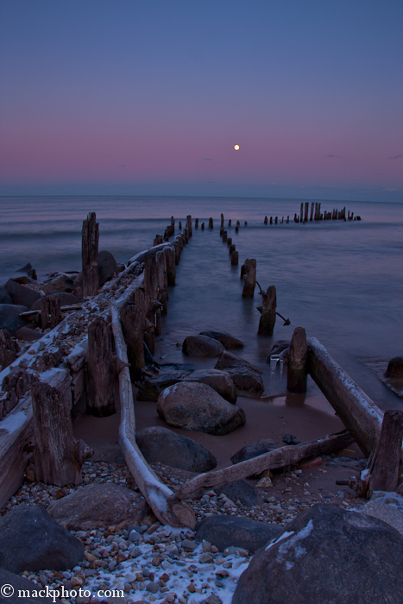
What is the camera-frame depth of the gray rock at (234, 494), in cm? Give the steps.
Opposite edges: (220, 487), (256, 504)
Real span across the line of sight ≈ 34.3 cm
Span in pixels = √((256 − 220)² + (504 − 487)²) = 40 px
Focal length ≈ 390 px
Depth = focal length × real span / span in pixels = 390 × 34.3 / 40 = 334.4 cm
